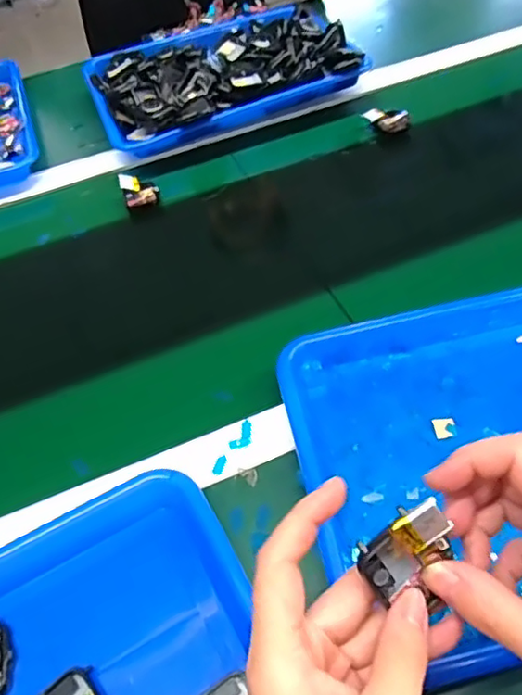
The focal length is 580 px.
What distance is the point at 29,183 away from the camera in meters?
0.690

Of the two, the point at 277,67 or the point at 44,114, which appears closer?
the point at 277,67

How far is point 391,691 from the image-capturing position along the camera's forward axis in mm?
217

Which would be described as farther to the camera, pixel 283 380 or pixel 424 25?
pixel 424 25

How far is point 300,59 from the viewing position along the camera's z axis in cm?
70.6

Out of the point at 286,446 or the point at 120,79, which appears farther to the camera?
the point at 120,79

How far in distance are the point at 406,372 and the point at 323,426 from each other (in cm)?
7.9

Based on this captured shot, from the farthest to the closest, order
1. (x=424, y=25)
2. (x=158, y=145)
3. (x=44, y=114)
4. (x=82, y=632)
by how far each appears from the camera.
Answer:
(x=424, y=25)
(x=44, y=114)
(x=158, y=145)
(x=82, y=632)

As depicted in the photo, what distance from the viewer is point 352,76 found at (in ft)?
2.255

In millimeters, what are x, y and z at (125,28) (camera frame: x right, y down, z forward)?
(-223, -527, 982)

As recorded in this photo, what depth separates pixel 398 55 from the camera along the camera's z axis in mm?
2304

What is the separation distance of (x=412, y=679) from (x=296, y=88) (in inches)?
24.85

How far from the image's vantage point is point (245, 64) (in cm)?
74.0

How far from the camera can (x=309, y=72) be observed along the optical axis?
68.9 centimetres

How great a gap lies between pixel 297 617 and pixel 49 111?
83.3 centimetres

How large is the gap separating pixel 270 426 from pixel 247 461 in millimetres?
32

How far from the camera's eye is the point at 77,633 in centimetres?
36.2

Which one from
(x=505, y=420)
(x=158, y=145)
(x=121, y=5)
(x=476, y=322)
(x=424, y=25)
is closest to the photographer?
(x=505, y=420)

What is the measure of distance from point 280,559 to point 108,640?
185mm

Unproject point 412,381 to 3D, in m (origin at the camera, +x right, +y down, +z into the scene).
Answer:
(0.116, 0.026, 0.441)

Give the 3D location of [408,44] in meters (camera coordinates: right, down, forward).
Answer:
(0.575, -1.180, 2.265)

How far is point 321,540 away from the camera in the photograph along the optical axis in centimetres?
35.2

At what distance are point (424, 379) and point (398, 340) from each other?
0.125ft
